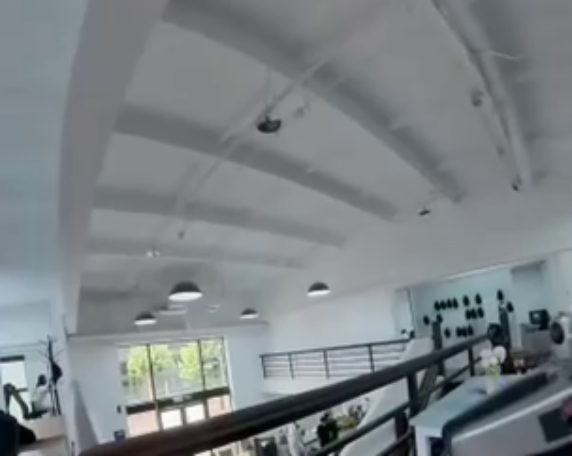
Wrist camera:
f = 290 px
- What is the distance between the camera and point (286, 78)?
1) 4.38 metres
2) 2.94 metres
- 2
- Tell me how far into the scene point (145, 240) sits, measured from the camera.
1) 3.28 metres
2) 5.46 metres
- 2
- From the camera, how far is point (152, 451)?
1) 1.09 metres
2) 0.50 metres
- 2
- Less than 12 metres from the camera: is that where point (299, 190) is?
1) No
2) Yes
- 2
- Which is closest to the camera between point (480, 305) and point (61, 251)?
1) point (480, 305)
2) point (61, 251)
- 2
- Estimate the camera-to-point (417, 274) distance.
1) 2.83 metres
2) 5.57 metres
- 2
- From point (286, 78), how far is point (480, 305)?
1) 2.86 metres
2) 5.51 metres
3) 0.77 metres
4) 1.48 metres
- 2
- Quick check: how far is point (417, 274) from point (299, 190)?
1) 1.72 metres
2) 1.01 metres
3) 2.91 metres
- 3
